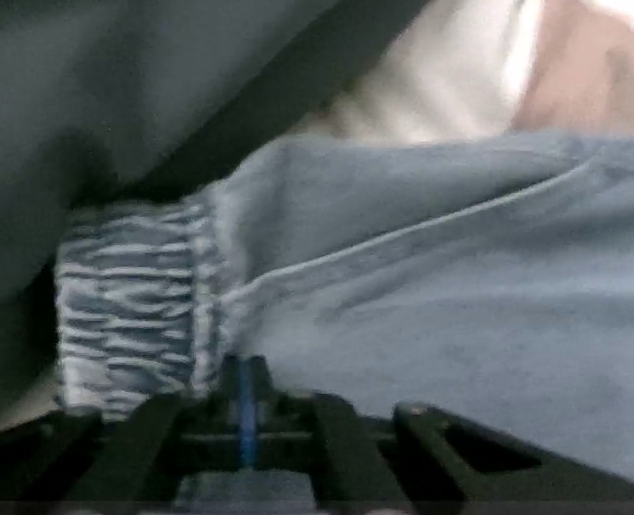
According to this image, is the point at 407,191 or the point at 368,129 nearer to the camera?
the point at 407,191

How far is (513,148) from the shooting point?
174 millimetres

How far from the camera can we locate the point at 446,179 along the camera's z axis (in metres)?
0.170

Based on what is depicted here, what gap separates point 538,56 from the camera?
0.203 m

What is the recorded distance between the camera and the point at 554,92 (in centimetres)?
19.4

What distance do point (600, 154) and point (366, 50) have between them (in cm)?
9.9

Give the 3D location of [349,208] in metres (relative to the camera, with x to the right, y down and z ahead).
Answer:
(0.011, -0.015, 0.167)

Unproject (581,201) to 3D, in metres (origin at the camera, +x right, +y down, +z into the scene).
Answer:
(0.095, -0.019, 0.170)

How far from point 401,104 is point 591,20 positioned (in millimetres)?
111

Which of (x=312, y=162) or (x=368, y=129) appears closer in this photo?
(x=312, y=162)

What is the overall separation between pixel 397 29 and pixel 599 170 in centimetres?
9.8

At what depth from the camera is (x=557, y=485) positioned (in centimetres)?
7.1

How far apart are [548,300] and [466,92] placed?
91 millimetres

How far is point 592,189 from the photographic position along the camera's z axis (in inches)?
6.70

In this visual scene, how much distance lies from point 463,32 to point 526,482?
0.625ft

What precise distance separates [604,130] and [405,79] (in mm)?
85

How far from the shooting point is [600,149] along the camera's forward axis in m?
0.172

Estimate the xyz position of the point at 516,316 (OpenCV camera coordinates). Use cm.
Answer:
(6.7, 2.0, 16.5)

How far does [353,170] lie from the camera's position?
0.554ft

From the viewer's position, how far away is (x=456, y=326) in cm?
16.3
